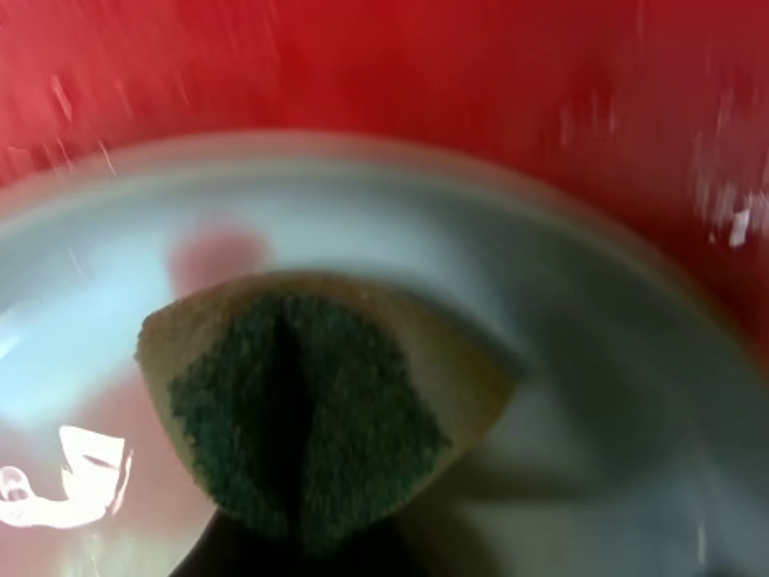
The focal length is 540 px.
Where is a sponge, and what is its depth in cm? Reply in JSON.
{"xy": [326, 392], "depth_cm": 8.1}
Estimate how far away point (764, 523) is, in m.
0.103
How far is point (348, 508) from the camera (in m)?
0.071
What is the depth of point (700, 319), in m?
0.097
